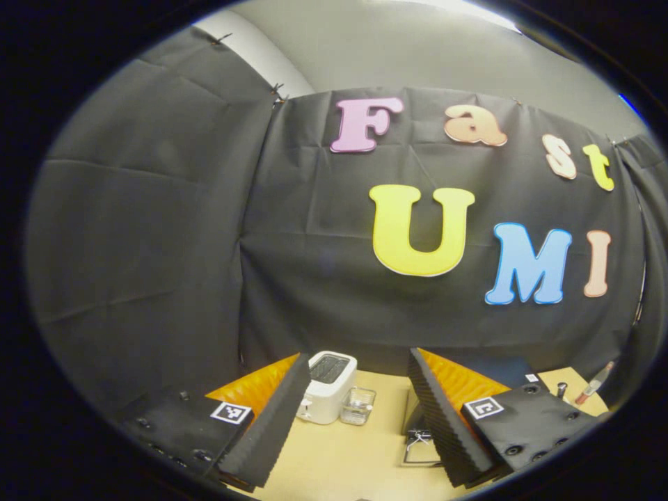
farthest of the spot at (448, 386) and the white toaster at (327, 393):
the white toaster at (327, 393)
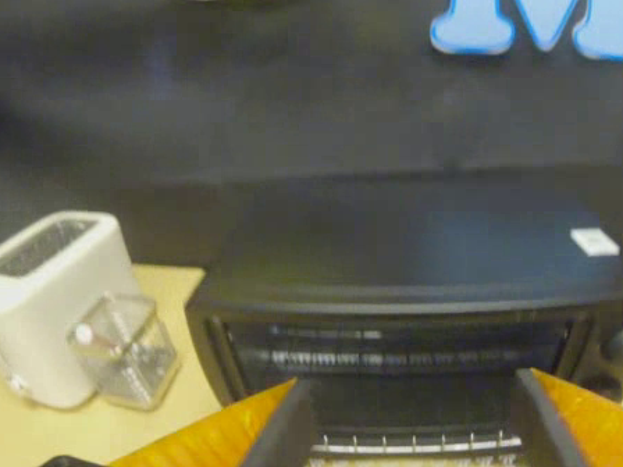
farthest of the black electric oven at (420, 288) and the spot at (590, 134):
the spot at (590, 134)
